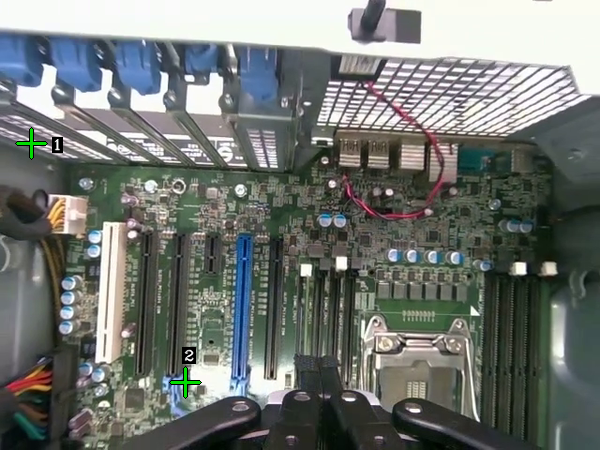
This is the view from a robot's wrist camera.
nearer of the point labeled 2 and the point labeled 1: the point labeled 1
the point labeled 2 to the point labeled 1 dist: 6.5 inches
